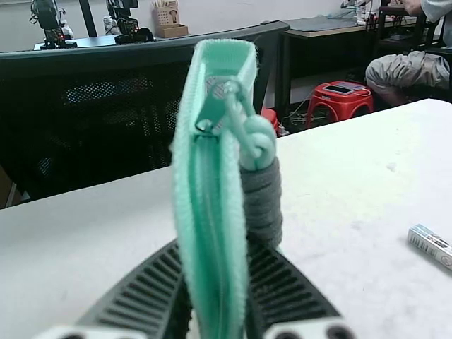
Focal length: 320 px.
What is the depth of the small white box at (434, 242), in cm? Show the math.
Real size ≈ 2.3 cm
Opposite edges: (427, 254), (439, 236)
Size in pixels = √((439 − 427)² + (254 − 236)²) = 22 px
Depth = focal length × real size ÷ size in pixels = 320 × 2.3 ÷ 22 = 33.5 cm
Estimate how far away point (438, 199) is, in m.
0.419
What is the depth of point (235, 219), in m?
0.097
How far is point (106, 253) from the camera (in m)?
0.355
